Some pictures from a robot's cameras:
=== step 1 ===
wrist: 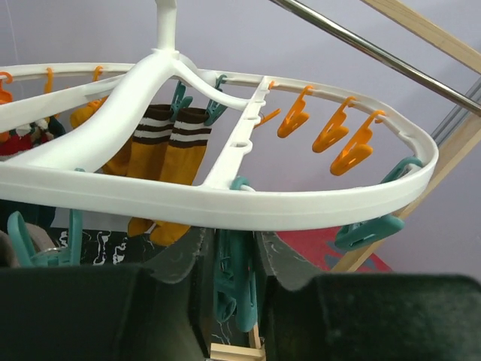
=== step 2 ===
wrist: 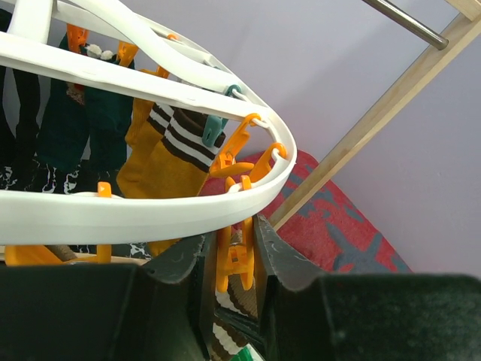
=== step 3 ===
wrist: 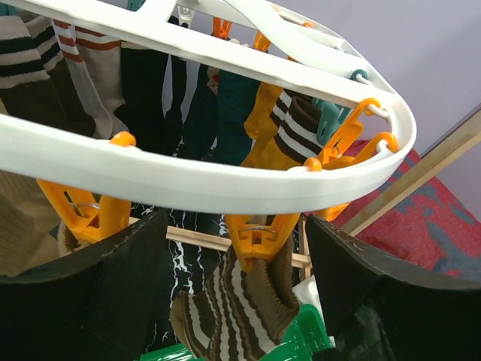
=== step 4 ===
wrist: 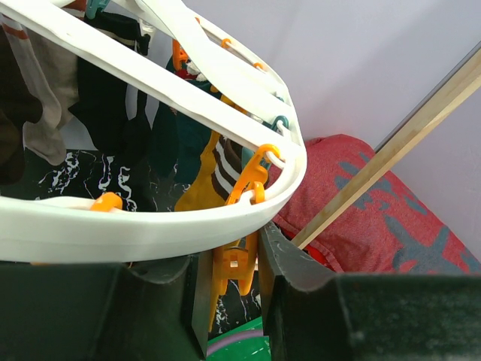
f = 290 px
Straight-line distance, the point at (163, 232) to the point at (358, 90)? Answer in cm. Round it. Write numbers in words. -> Seventy-five centimetres
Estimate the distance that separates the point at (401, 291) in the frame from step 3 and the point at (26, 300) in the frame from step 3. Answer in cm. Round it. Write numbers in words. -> Eight centimetres
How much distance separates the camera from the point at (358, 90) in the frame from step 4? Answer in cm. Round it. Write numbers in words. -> Seventy-three centimetres
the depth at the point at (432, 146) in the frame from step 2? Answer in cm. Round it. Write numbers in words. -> Seventy-six centimetres
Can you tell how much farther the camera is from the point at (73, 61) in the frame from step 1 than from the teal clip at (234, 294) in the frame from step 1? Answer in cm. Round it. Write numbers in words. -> Thirty-one centimetres
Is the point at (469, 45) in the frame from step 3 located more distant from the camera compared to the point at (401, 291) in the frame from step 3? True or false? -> True
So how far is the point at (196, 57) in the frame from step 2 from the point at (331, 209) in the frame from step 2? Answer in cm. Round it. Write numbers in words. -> Fifty-one centimetres
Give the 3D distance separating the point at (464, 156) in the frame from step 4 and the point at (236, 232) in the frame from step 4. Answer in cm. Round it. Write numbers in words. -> Eighty-six centimetres
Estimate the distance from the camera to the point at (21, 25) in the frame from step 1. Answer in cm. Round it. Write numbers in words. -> Forty centimetres
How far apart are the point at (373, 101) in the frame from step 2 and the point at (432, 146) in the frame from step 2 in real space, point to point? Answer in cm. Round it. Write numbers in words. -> Twenty-one centimetres
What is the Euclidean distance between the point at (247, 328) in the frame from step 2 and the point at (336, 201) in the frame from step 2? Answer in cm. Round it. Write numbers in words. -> Fifty-eight centimetres
